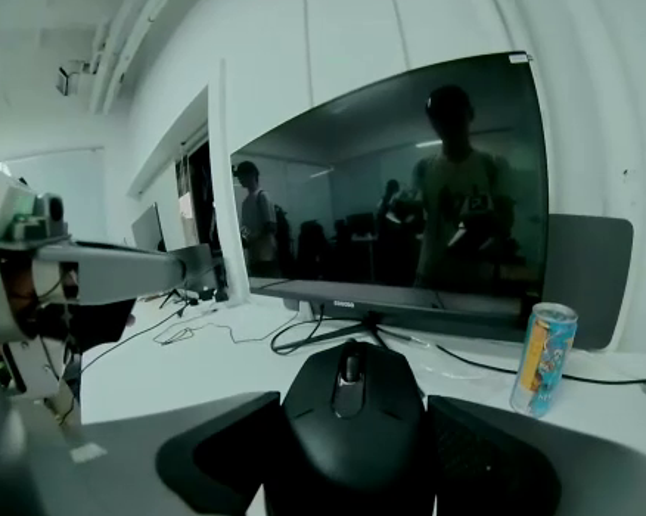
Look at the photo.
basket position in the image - no basket in this image
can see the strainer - false
estimated depth of the mouse at (347, 463) - 5 centimetres
the surface at (416, 195) depth (from camera) - 29 centimetres
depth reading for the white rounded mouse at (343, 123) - not found
